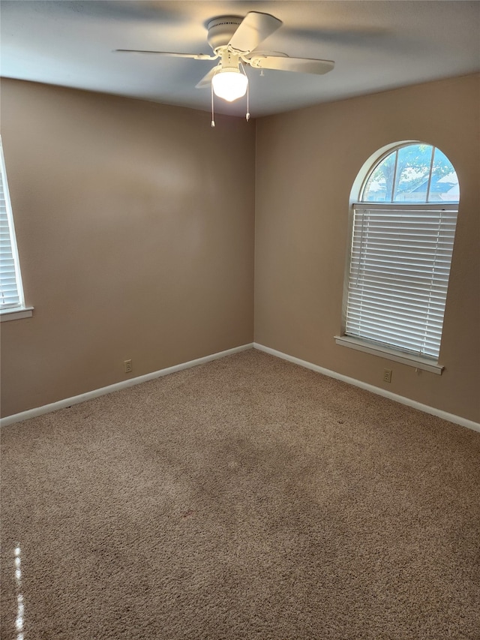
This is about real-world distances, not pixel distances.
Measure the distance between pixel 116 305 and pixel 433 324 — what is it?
2.62m

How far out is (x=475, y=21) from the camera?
173 cm

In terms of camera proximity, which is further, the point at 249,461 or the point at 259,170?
the point at 259,170

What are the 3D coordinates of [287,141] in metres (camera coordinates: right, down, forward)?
(0.45, -1.70, 3.77)

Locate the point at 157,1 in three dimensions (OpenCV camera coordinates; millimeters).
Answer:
(-325, -1251, 1553)

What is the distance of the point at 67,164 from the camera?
2.98 m

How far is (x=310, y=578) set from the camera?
1.81 m

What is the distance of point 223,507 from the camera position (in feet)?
7.31

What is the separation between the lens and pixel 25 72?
8.13 feet

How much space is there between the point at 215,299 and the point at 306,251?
41.6 inches

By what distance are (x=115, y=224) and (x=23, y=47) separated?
1405mm

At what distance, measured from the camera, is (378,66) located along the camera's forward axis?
2.37m

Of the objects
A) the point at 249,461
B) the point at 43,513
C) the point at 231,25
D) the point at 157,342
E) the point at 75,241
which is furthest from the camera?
the point at 157,342

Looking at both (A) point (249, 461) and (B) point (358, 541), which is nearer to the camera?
(B) point (358, 541)

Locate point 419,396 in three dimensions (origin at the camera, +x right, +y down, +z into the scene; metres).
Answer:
(1.47, 0.63, 3.25)

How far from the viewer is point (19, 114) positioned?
8.89 feet

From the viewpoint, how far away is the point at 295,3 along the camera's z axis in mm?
1594

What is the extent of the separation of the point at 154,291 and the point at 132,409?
1.08m

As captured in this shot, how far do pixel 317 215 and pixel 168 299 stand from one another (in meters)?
1.61

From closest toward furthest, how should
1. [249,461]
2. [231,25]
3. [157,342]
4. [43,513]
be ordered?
1. [231,25]
2. [43,513]
3. [249,461]
4. [157,342]

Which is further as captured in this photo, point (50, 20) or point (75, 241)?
point (75, 241)

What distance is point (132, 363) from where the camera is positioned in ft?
12.0

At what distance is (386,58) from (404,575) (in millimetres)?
2676
